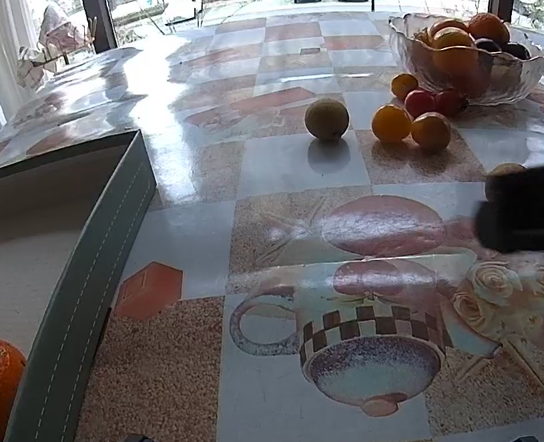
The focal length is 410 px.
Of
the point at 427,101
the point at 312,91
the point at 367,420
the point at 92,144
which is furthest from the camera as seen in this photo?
the point at 312,91

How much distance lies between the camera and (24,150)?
1.053ft

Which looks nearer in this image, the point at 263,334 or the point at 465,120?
the point at 263,334

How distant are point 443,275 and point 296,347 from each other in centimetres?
6.2

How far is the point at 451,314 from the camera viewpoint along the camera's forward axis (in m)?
0.129

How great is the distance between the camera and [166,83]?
0.361 meters

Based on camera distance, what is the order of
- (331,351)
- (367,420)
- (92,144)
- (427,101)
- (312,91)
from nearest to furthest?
(367,420), (331,351), (92,144), (427,101), (312,91)

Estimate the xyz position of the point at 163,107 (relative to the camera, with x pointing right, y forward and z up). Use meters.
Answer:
(-0.087, 0.313, 0.092)

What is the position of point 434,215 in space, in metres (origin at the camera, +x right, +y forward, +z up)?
(0.070, 0.170, 0.004)

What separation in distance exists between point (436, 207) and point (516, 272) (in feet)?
0.156

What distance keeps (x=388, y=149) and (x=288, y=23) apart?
35.3 cm

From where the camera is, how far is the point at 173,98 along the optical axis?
324mm

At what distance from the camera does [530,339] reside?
11.5 centimetres

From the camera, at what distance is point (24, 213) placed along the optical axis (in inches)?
8.64

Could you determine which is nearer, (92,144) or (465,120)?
(92,144)

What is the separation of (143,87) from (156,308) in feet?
0.934

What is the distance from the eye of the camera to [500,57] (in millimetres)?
221

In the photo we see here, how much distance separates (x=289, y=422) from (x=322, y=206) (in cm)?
10.1

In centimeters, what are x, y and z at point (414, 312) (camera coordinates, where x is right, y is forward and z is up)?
(4.9, 13.2, -3.0)

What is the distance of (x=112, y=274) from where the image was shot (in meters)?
0.159

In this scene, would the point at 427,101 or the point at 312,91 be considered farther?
the point at 312,91

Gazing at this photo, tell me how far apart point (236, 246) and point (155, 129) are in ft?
0.493

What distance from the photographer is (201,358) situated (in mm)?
130
